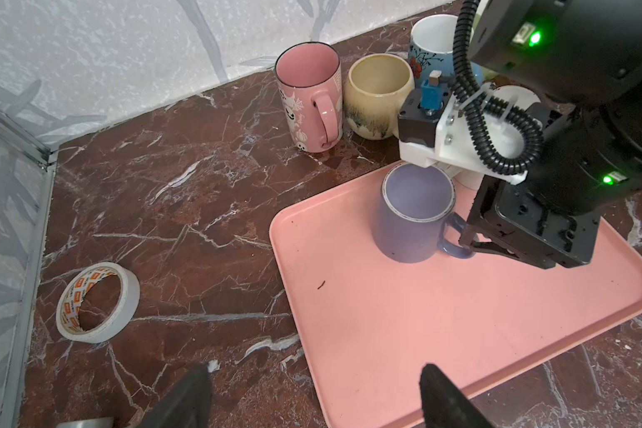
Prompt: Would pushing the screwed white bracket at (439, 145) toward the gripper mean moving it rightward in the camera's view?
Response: no

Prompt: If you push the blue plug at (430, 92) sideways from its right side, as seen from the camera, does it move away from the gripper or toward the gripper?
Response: toward the gripper

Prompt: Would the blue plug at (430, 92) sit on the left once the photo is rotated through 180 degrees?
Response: yes

